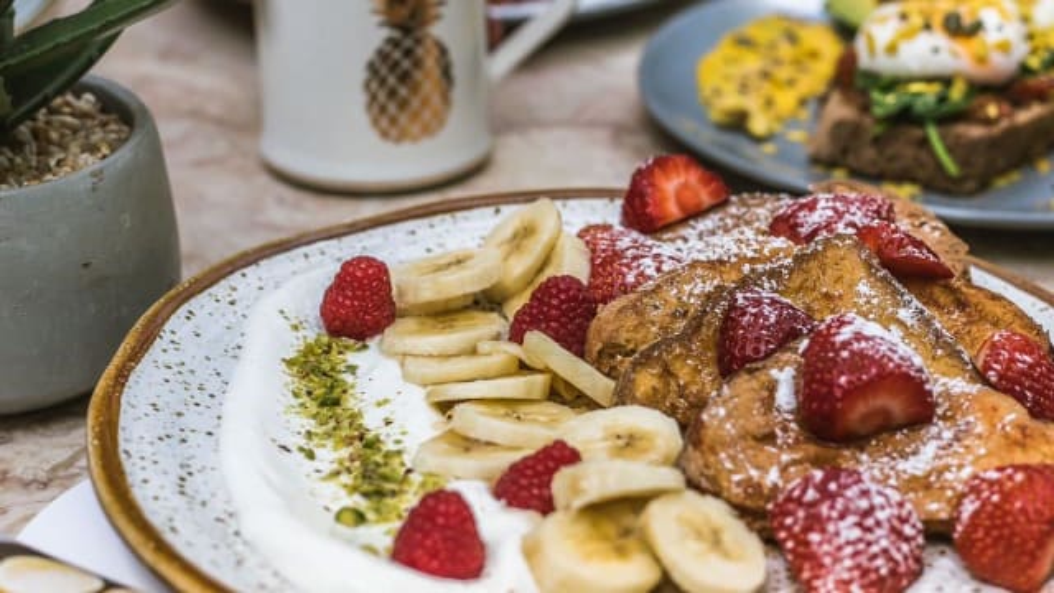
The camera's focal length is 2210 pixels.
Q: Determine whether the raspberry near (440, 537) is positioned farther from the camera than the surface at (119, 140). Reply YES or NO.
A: NO
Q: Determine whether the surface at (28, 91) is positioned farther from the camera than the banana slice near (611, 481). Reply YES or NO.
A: YES
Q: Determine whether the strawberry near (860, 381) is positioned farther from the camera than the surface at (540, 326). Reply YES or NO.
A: NO
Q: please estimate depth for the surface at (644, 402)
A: From the viewpoint of this photo, the surface at (644, 402) is 55.0 centimeters away.
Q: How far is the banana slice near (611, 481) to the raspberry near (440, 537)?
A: A string stretched from the banana slice near (611, 481) to the raspberry near (440, 537) would measure 4.1 centimeters.
